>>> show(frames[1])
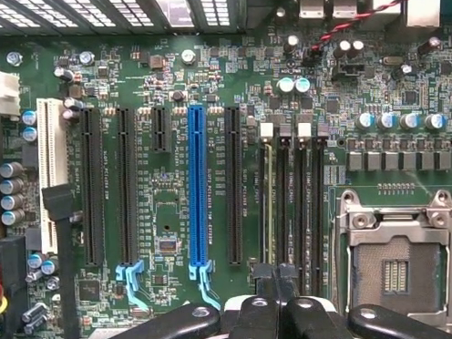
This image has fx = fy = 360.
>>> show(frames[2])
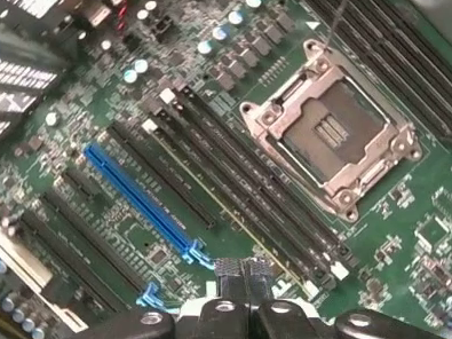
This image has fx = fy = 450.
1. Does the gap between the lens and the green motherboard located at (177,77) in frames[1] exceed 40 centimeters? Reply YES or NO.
NO
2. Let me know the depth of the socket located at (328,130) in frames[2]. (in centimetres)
28.5 centimeters
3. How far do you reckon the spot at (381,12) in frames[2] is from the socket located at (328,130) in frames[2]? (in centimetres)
8.1 centimeters
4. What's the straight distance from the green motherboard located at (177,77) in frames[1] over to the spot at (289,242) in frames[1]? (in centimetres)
11.6 centimeters
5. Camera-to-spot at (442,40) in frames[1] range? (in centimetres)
20.0 centimeters
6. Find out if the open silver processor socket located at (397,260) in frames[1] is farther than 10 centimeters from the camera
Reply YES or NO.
YES
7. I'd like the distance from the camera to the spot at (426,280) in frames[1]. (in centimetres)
20.7 centimeters
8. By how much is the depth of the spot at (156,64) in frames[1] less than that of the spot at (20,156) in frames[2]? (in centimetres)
8.0 centimeters
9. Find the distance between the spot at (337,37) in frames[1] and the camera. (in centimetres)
20.2 centimeters
